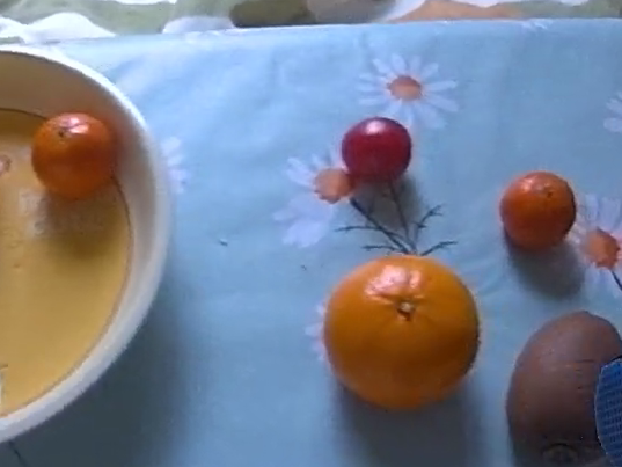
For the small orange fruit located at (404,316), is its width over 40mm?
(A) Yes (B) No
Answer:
A
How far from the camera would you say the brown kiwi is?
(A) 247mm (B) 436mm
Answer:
A
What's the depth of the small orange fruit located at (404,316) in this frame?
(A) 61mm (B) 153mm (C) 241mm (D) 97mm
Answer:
C
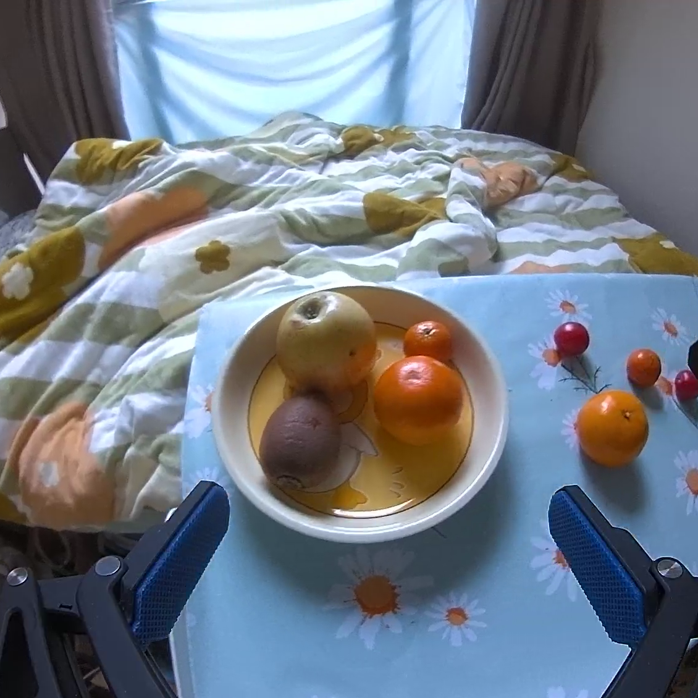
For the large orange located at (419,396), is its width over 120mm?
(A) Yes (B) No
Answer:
B
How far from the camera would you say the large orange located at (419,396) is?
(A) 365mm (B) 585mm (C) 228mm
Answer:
C
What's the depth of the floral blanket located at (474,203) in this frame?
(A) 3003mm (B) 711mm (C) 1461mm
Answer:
B
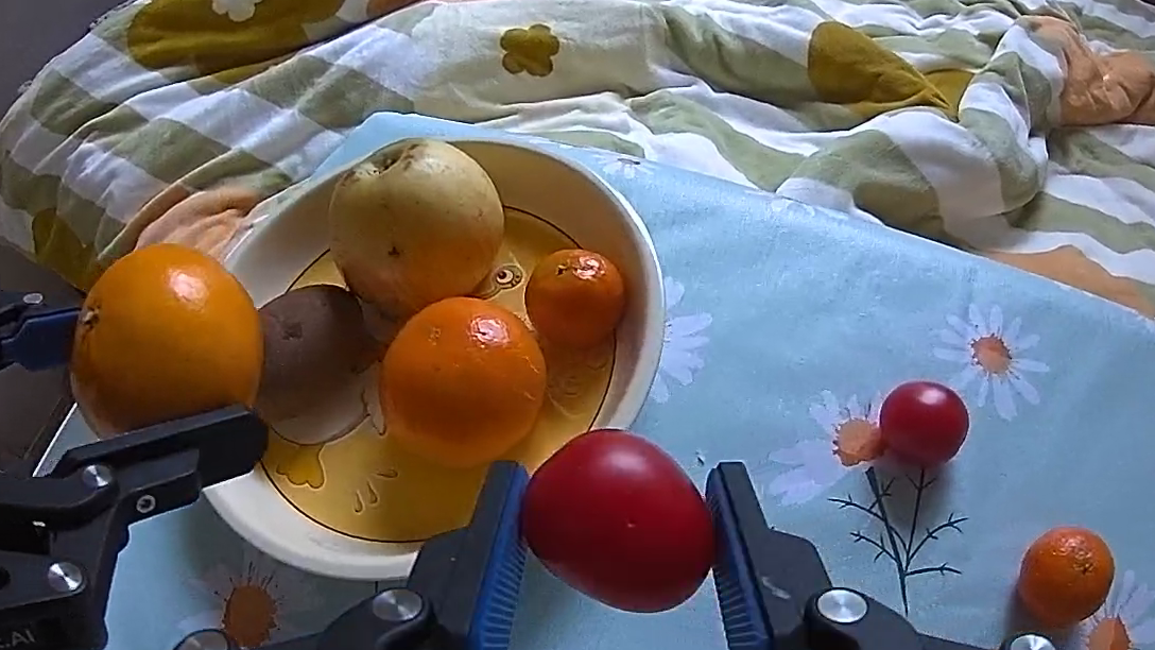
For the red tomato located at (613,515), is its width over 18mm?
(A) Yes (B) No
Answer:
A
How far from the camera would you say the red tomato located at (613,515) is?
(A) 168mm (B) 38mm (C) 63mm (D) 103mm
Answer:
D
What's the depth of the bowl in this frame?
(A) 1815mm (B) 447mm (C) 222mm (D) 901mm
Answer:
C
